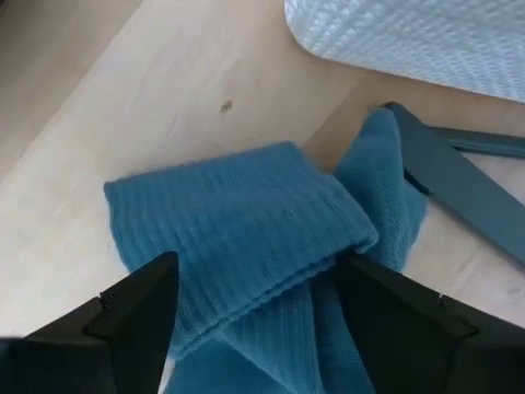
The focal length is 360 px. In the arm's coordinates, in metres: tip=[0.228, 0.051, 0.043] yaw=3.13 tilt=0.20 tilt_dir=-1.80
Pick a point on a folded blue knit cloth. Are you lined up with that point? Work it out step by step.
Folded blue knit cloth: pixel (245, 236)
Where the gripper would land: (254, 262)
Offset right in the image ≈ -0.001 m
Offset up in the image ≈ 0.006 m
Image right, in the arm's axes = (cos(yaw), sin(yaw)) = (cos(3.13), sin(3.13)) = (-1.000, 0.012)
Image up, in the arm's axes = (-sin(yaw), cos(yaw)) = (-0.012, -1.000)
Move = offset right × image right + offset up × image up = -0.001 × (-1.000, 0.012) + 0.006 × (-0.012, -1.000) = (0.001, -0.006) m
New position = tip + move = (0.228, 0.051) + (0.001, -0.006) = (0.229, 0.045) m
Distance to move = √(0.001² + (-0.006)²) = 0.006 m
Lined up (within 0.02 m)? 0.006 < 0.02, so yes
